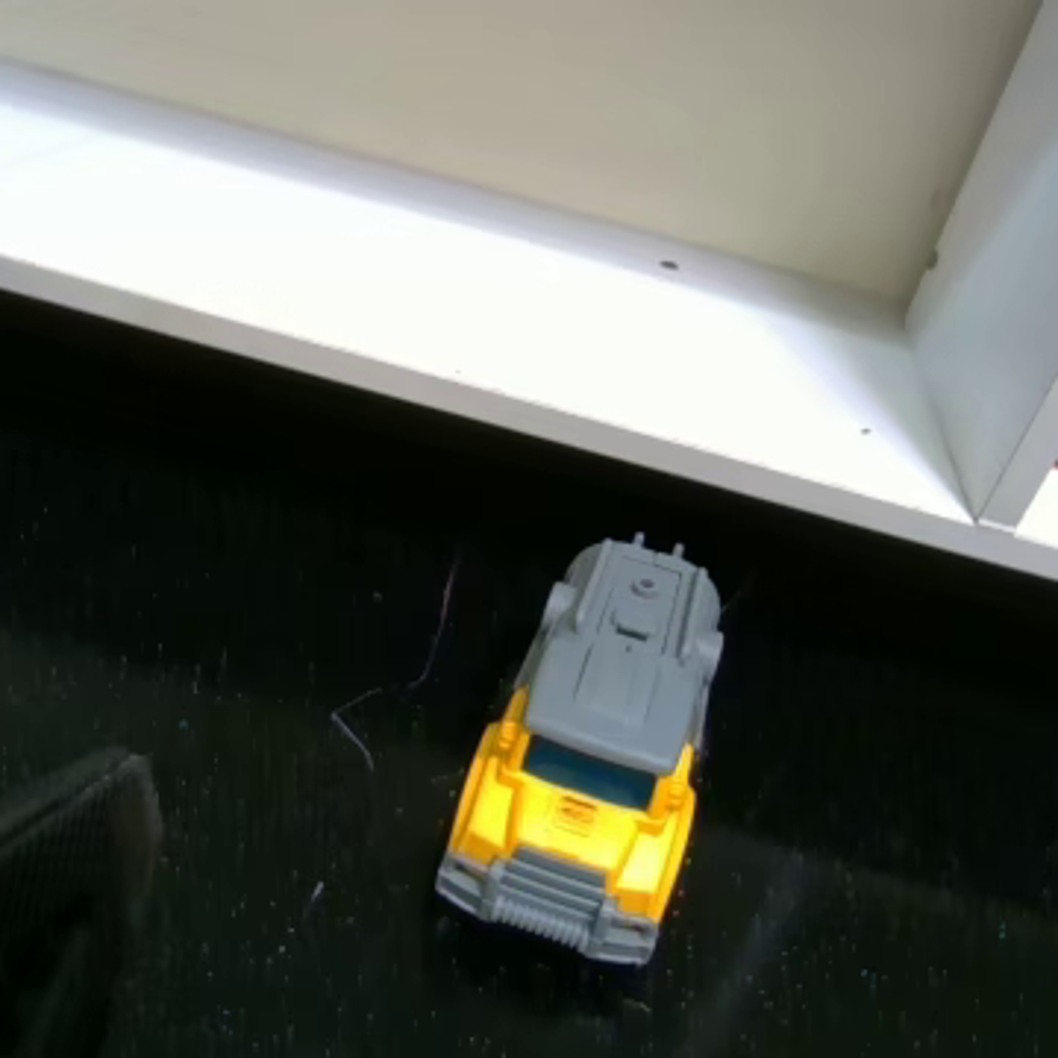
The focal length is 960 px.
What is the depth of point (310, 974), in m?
0.234
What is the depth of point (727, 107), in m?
0.416
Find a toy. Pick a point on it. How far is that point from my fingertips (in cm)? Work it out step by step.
Where the fingertips would meet: pixel (557, 884), depth ≈ 9.6 cm
Toy: pixel (571, 824), depth ≈ 22.4 cm
Forward = object depth − fingertip depth = 22.4 − 9.6 = 12.8 cm
Right of the fingertips ≈ 0.4 cm
Down from the fingertips ≈ 3.3 cm
Total distance = √(forward² + right² + down²) = √(12.8² + 0.4² + 3.3²) = 13.2 cm
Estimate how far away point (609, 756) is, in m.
0.222
